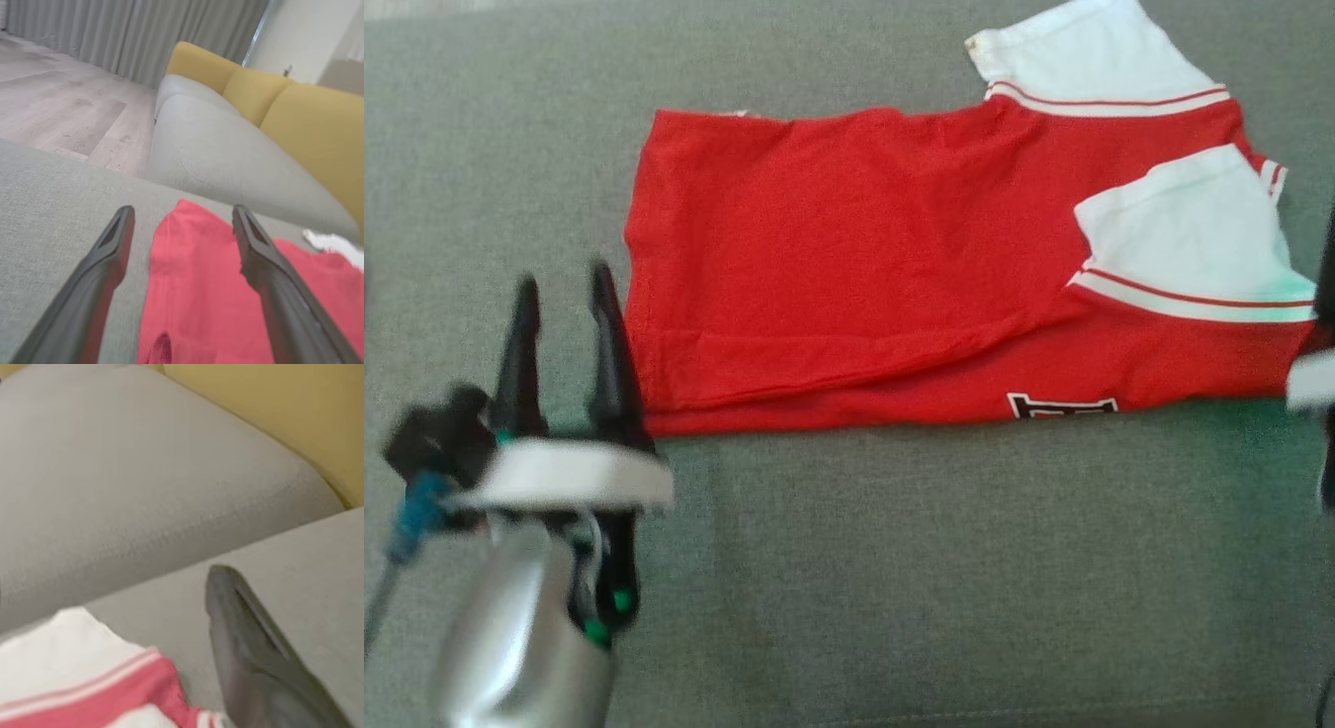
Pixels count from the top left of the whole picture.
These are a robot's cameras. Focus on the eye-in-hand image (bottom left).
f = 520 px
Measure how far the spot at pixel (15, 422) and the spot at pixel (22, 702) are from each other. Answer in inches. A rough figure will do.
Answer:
38 in
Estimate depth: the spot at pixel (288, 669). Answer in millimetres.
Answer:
85 mm
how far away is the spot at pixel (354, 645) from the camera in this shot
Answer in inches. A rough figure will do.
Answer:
10 in
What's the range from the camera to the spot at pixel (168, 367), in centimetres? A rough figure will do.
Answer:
139 cm
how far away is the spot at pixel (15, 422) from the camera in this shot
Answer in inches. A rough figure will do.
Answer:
44 in
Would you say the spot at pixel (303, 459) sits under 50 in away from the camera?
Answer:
Yes
